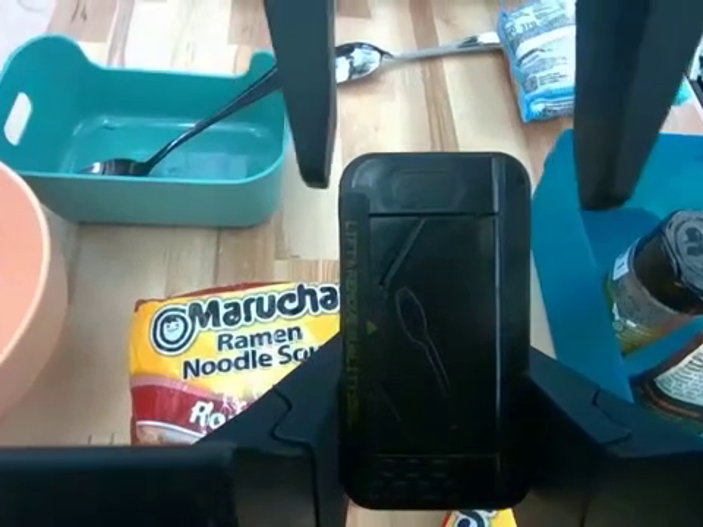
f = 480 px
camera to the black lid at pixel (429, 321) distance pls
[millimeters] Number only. 73
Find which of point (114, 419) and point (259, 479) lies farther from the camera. point (114, 419)
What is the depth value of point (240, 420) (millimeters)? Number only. 65
